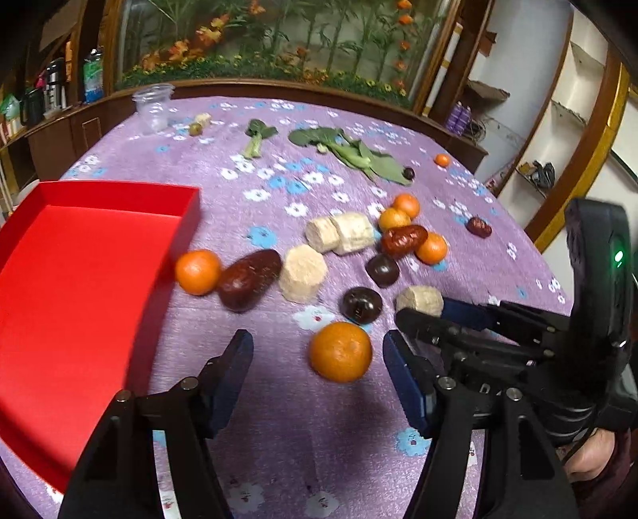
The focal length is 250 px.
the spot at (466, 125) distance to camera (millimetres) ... 1161
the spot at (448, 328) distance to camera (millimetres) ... 127
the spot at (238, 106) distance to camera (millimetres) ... 471
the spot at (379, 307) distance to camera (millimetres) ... 161
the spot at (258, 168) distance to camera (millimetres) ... 276
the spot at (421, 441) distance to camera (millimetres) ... 119
